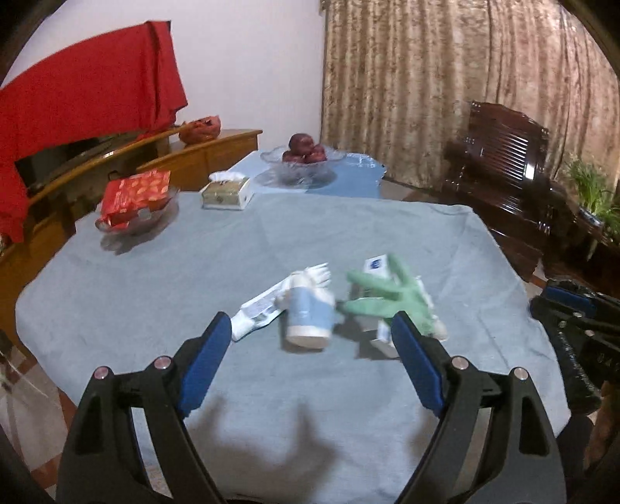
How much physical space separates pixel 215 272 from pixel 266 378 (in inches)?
8.69

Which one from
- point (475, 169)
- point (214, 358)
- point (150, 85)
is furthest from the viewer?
point (475, 169)

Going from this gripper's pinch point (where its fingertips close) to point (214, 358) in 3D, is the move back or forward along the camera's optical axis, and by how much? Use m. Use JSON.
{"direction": "back", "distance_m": 0.041}

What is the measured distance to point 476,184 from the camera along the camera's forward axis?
1.347m

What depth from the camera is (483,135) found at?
4.391ft

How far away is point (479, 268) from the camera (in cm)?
39.2

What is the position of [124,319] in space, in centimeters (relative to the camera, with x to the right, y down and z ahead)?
(-31.5, 10.8, 29.8)

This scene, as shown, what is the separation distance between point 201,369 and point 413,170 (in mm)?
2454

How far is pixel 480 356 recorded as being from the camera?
9.74 inches

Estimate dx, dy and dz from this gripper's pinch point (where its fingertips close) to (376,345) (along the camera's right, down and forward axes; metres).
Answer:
(0.074, 0.069, 0.125)

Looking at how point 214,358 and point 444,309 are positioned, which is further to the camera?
point 444,309

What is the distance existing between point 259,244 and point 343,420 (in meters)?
0.353

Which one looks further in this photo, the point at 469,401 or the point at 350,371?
the point at 350,371

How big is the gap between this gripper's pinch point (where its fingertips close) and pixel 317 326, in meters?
0.130

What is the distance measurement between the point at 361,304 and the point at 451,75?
227.3cm

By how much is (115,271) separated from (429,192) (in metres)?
2.369

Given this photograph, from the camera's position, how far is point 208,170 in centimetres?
123.8

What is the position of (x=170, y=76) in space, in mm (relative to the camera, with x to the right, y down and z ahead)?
(-746, -934, 815)

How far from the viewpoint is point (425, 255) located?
430 mm

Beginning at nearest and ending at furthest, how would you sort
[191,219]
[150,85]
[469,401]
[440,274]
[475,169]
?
[469,401] < [440,274] < [191,219] < [150,85] < [475,169]

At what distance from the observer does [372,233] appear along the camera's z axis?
0.490 metres

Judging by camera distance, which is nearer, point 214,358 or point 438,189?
point 214,358

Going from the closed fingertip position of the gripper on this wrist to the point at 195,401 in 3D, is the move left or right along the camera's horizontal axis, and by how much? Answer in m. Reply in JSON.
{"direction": "left", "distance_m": 0.041}

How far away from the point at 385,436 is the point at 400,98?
8.042 feet

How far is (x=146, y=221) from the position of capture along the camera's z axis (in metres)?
0.453

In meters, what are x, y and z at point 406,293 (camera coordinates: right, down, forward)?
(0.111, 0.045, 0.265)

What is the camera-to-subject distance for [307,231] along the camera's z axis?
0.498 metres
